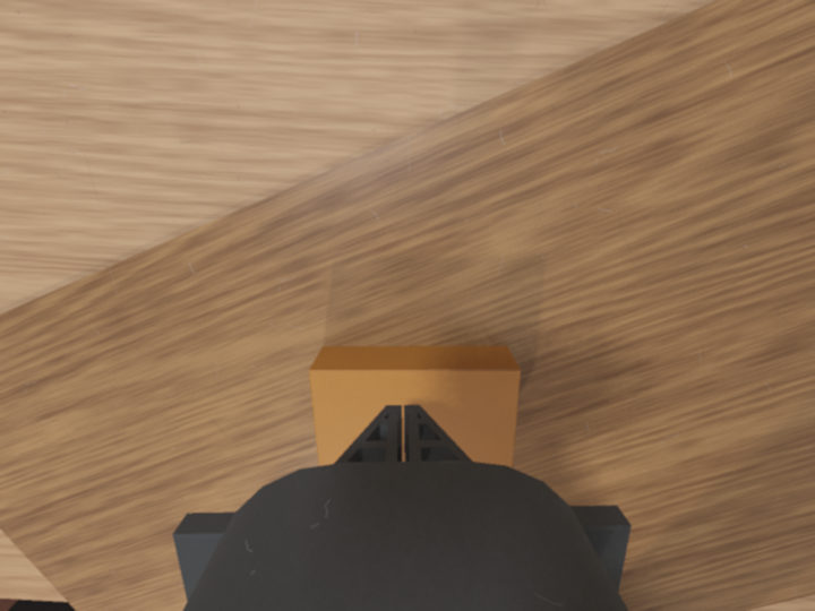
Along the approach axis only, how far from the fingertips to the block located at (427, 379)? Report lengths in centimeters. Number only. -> 2.9
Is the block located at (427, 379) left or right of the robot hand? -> right
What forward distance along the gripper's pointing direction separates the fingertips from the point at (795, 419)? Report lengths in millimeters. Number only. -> 50
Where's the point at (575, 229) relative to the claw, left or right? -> right
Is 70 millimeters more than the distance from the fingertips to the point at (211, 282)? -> no
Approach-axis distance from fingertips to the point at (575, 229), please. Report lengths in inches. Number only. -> 2.0
